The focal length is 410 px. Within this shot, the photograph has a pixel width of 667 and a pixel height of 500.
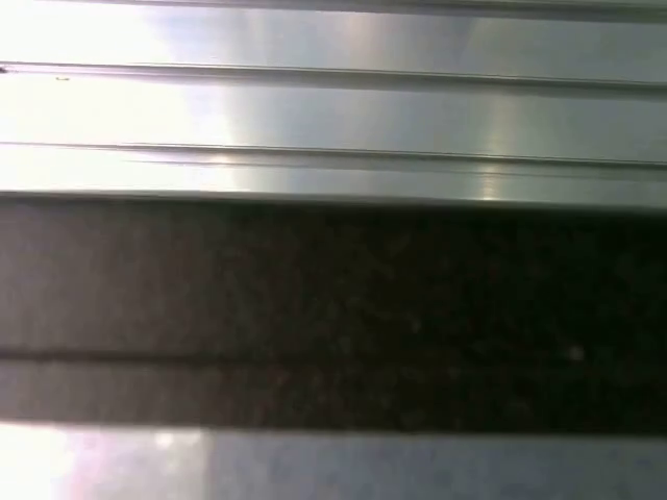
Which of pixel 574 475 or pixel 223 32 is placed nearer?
pixel 574 475

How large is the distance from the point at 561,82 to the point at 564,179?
0.159ft

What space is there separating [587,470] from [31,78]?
1.027 feet

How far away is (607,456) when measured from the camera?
164mm

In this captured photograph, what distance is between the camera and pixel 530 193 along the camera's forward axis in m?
0.210

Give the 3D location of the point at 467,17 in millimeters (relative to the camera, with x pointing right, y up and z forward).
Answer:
(67, 119, 203)

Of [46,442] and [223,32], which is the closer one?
[46,442]

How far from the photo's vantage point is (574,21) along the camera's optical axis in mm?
203

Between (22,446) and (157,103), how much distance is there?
0.540 ft

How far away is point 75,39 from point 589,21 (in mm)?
257

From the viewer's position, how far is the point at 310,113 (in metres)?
0.209

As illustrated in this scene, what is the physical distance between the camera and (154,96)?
208 millimetres

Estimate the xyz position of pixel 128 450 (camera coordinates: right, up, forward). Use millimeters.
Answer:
(-82, -78, 163)

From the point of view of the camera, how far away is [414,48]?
204 mm

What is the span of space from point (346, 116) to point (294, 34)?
1.88 inches

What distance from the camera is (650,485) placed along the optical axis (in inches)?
6.54

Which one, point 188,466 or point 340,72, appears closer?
point 188,466

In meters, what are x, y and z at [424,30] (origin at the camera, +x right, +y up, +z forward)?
(0.045, 0.112, 0.204)

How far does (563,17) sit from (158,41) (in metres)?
0.203

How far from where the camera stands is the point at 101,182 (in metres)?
0.208

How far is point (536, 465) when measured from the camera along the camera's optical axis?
0.522 feet
